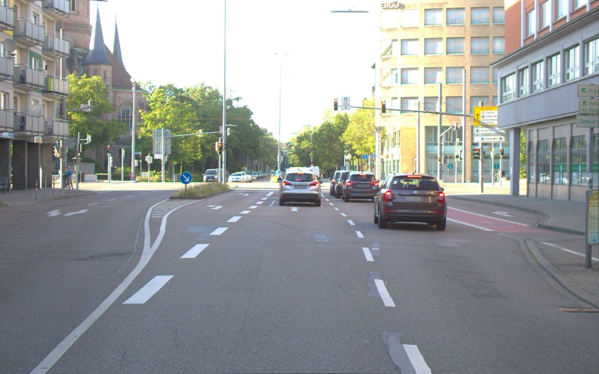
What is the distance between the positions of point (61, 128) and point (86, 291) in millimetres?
62849

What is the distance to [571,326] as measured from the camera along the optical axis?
11.2 metres

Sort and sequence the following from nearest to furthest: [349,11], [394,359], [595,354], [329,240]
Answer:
1. [394,359]
2. [595,354]
3. [329,240]
4. [349,11]

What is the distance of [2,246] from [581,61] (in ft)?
111

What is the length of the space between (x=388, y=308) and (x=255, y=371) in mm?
4135

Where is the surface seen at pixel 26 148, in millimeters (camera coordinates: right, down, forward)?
(-17058, -2146, 67140)

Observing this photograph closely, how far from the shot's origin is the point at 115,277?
15271mm

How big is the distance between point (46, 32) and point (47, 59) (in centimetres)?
456

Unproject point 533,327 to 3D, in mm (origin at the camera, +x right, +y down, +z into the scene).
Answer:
(2463, 1499, 11160)

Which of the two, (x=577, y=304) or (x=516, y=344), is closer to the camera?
(x=516, y=344)

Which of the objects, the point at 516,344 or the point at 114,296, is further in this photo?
the point at 114,296

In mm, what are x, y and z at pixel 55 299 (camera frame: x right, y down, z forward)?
(-2926, 1391, 12914)

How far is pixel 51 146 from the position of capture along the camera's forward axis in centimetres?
7417

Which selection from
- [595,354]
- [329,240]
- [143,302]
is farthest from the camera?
[329,240]

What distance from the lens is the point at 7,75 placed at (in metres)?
57.6

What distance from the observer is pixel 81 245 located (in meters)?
21.2

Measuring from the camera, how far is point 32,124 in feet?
215

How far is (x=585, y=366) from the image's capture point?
8802mm

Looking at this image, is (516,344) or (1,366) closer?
(1,366)

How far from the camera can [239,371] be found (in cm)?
817

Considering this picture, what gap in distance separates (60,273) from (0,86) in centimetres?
4642

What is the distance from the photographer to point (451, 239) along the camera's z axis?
2402cm

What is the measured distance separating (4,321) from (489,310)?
5.44 meters
